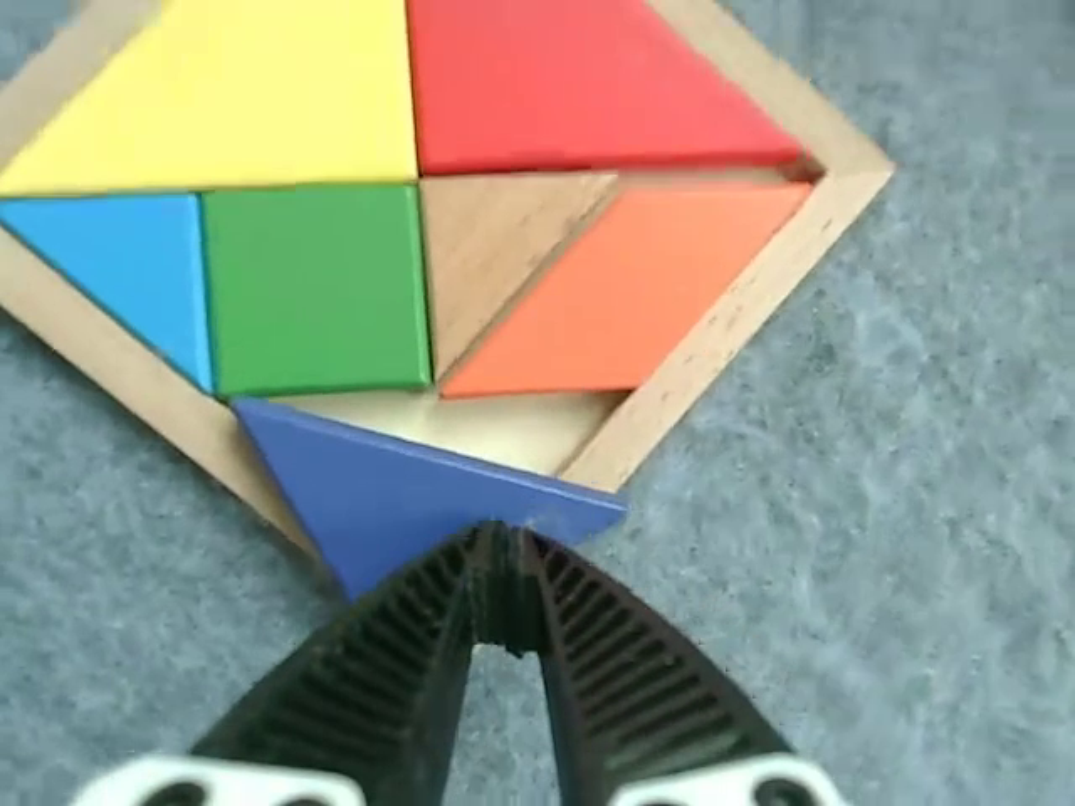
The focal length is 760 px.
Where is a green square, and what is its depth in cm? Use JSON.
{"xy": [314, 286], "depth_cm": 12.8}
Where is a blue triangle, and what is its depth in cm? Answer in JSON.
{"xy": [407, 494], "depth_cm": 12.4}
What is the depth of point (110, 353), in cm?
12.7
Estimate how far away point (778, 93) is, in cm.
13.6
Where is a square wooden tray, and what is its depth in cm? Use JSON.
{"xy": [739, 301], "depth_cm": 13.6}
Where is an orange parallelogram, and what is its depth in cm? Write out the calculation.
Pixel: (622, 277)
Edge pixels: (575, 240), (681, 339)
Size in pixels = √((681 - 575)² + (339 - 240)²) = 145 px
Physical size ≈ 2.6 cm
Depth = focal length × physical size / size in pixels = 760 × 2.6 / 145 = 13.6 cm
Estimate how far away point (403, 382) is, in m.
0.129
